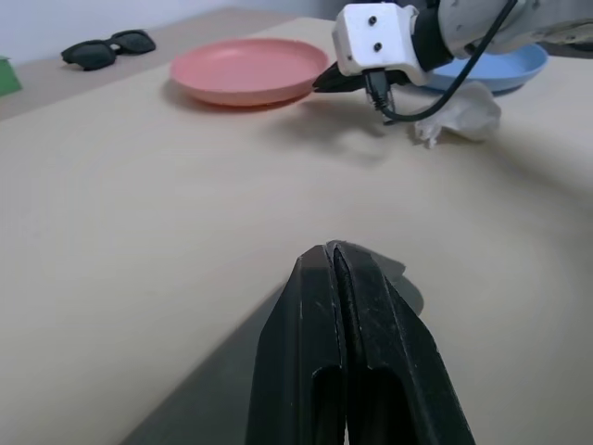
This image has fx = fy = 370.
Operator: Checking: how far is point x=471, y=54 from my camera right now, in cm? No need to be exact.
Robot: Close to 28 centimeters.
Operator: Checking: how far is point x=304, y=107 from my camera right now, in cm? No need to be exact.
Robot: 40 centimeters, roughly.
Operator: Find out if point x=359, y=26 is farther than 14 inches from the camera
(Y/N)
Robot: N
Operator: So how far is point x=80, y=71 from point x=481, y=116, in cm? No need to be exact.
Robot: Somewhere around 53 centimeters.
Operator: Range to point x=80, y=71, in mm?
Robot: Roughly 523 millimeters from the viewpoint.
